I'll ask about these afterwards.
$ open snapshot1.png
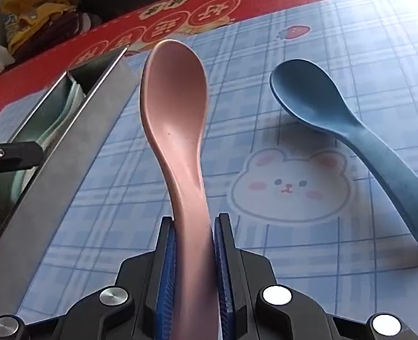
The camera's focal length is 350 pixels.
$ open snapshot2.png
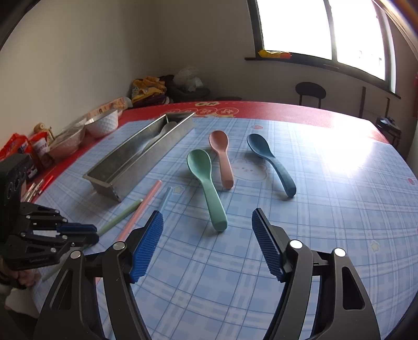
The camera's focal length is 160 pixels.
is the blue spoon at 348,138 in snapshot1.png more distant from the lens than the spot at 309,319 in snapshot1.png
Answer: yes
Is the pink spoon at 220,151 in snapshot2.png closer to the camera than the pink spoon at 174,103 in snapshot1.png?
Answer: no
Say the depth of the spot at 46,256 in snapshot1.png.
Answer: 22.0 centimeters
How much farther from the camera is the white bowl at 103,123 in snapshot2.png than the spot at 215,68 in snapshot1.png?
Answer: 16.7 centimeters
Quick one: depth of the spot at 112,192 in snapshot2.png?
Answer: 21.2 centimeters
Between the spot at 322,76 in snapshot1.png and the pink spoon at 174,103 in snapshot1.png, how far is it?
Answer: 10.7 centimeters
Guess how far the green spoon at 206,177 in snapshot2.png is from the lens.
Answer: 22.1 centimeters
